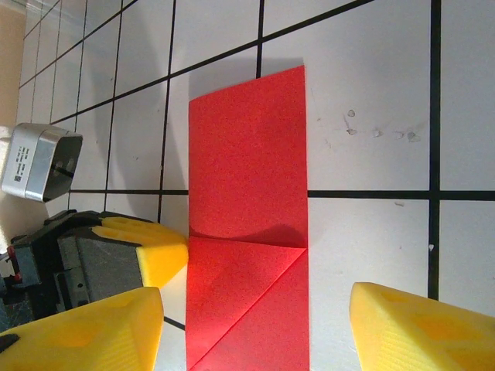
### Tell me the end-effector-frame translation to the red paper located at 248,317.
0.1 centimeters left, 8.2 centimeters down, 6.4 centimeters forward

